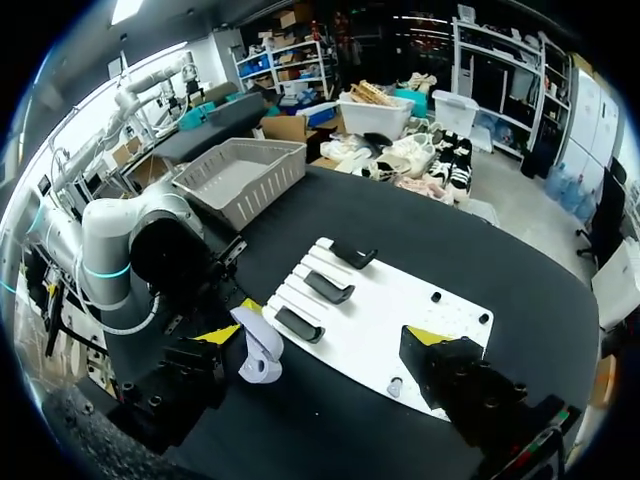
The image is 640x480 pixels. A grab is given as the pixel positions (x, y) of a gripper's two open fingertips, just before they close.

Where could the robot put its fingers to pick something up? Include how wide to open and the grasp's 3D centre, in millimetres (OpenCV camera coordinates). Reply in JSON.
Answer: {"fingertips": [[375, 384], [406, 389]], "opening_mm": 37, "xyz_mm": [74, 152, 191]}

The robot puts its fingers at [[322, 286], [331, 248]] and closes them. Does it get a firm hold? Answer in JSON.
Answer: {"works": false, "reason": "finger_hits_object"}

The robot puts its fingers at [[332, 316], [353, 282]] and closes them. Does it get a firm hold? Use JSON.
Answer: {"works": true}

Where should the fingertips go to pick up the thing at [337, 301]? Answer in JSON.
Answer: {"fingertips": [[320, 305], [337, 280]]}

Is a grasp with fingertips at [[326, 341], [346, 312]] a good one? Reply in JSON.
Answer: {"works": false, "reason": "finger_hits_object"}

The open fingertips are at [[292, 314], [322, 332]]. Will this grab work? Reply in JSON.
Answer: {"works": false, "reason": "too_narrow"}

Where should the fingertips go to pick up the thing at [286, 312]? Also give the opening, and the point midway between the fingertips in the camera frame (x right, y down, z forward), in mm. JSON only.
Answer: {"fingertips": [[292, 343], [312, 315]], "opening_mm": 43, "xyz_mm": [-27, 98, 250]}

